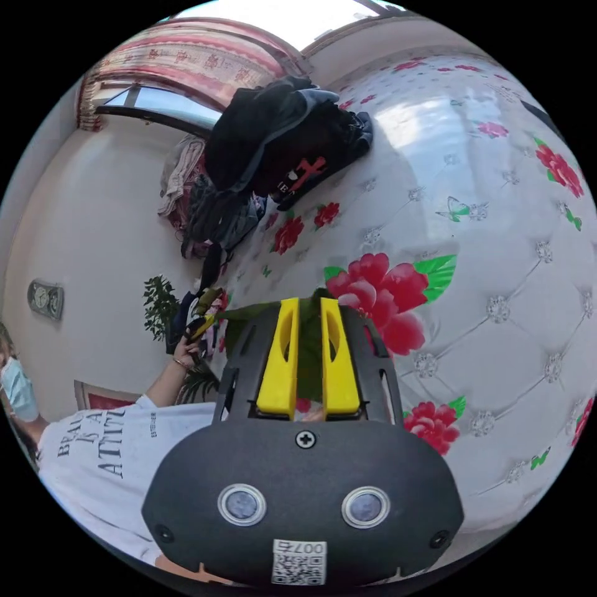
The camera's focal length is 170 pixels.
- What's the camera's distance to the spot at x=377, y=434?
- 1.8in.
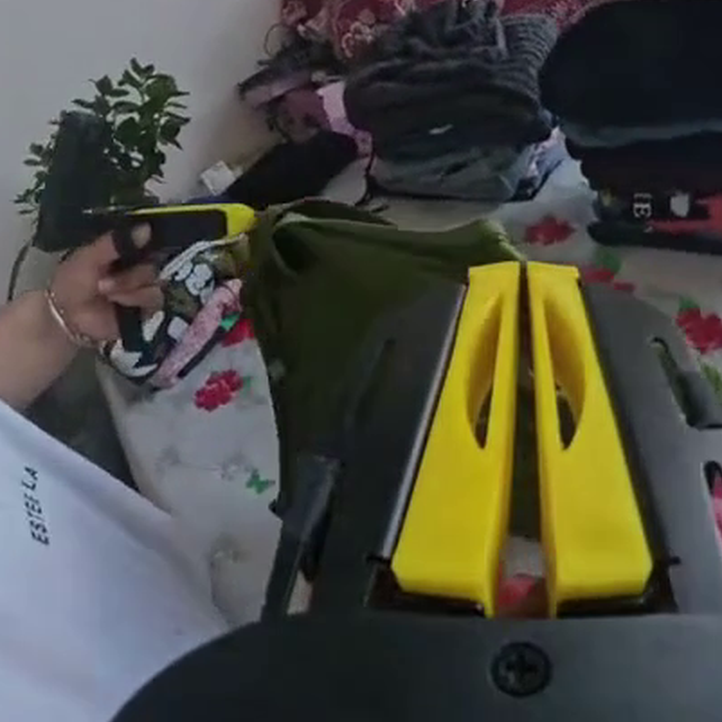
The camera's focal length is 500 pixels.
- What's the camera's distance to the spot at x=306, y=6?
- 62.3in.
